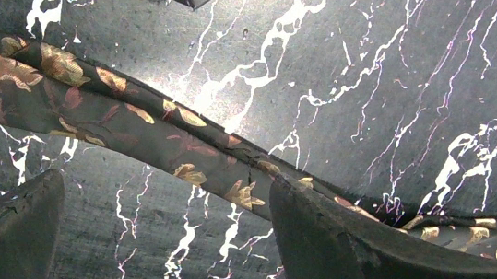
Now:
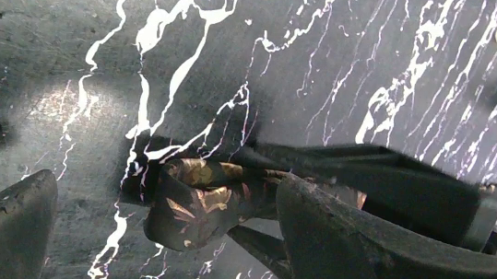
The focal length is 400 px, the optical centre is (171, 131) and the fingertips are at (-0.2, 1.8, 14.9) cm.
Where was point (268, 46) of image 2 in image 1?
[314, 101]
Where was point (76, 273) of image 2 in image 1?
[156, 263]
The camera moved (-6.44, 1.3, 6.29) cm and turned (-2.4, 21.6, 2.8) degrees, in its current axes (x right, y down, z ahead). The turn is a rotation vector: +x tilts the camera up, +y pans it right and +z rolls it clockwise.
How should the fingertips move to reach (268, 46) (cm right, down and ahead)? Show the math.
Match in image 1: (314, 101)
Lens distortion: small
With the camera's turn undone = (314, 101) rotated by (2.4, -21.6, -2.8) degrees = (156, 83)
Parallax in x = 156 - 268 = -112 px
Pixels from centre = 156 - 171 = -15 px
Depth = (focal length * move right - pixels from centre * move ahead) / parallax = (400 * (-6.44) - (-15) * 6.29) / (-112) = (-2576 - (-94.35)) / (-112) = -2481.65 / (-112) = 22.2 cm
Right of the camera = (x - centre x) * depth / focal length = (268 - 171) * 22.2 / 400 = 5.4 cm
Down from the camera = (y - centre y) * depth / focal length = (46 - 131) * 22.2 / 400 = -4.7 cm
From the fingertips = (right, down, depth) - fingertips = (5.4, -4.7, 22.2) - (-0.2, 1.8, 14.9) = (5.6, -6.5, 7.3) cm
If I closed now, would that point be between the fingertips? no
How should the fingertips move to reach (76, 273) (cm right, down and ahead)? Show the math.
Match in image 1: (156, 263)
Lens distortion: small
With the camera's turn undone = (156, 263) rotated by (2.4, -21.6, -2.8) degrees = (3, 260)
Parallax in x = 3 - 76 = -73 px
Pixels from centre = 3 - 171 = -168 px
Depth = (focal length * move right - pixels from centre * move ahead) / parallax = (400 * (-6.44) - (-168) * 6.29) / (-73) = (-2576 - (-1056.72)) / (-73) = -1519.28 / (-73) = 20.8 cm
Right of the camera = (x - centre x) * depth / focal length = (76 - 171) * 20.8 / 400 = -4.9 cm
Down from the camera = (y - centre y) * depth / focal length = (273 - 131) * 20.8 / 400 = 7.4 cm
From the fingertips = (right, down, depth) - fingertips = (-4.9, 7.4, 20.8) - (-0.2, 1.8, 14.9) = (-4.7, 5.6, 5.9) cm
If I closed now, would that point be between the fingertips? no
